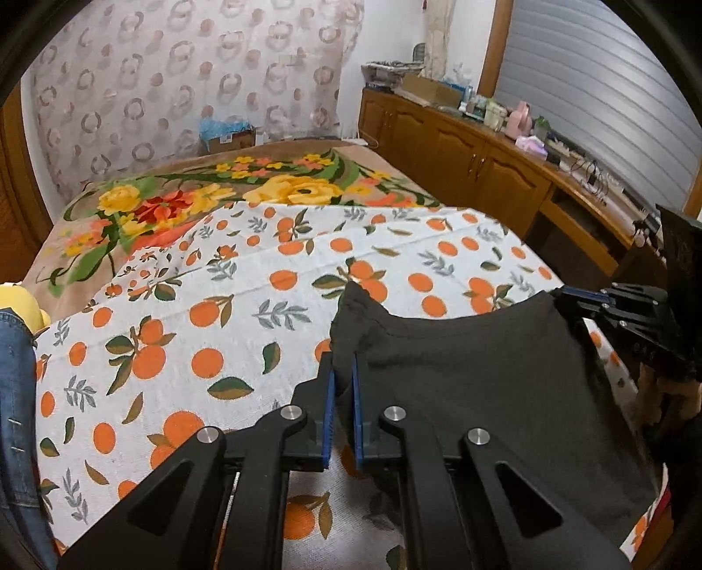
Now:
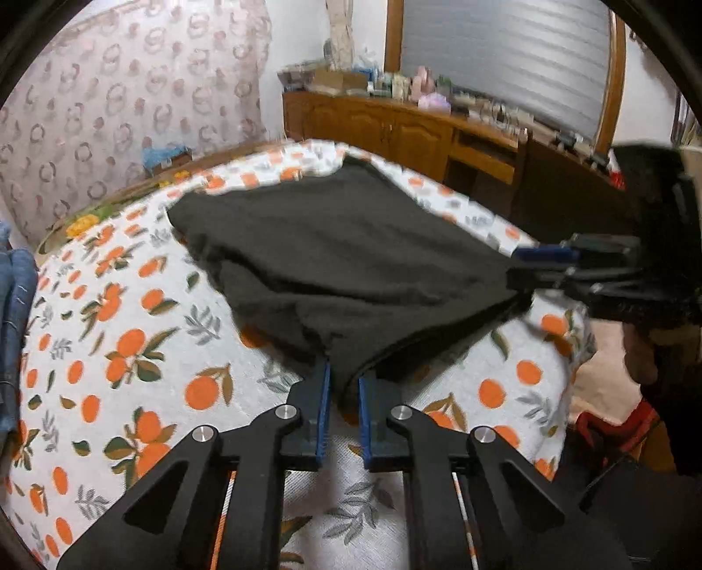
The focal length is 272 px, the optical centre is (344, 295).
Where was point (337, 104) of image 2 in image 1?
[425, 117]
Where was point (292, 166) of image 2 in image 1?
[477, 274]
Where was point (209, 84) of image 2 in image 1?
[287, 62]
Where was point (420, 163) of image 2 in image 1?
[501, 207]
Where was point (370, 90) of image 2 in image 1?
[462, 111]
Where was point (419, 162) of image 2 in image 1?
[500, 206]
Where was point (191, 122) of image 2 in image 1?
[259, 99]
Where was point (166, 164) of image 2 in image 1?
[225, 139]
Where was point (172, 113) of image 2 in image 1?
[240, 85]
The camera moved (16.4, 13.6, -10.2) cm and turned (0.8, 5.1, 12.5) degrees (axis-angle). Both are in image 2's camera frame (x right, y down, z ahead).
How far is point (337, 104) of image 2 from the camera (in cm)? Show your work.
Same point in image 1: (425, 117)
Lens distortion: too large to triangulate
Depth ~ 139.2 cm
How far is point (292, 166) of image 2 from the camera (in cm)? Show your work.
Same point in image 1: (477, 274)
Lens distortion: too large to triangulate
Depth ~ 33.7 cm
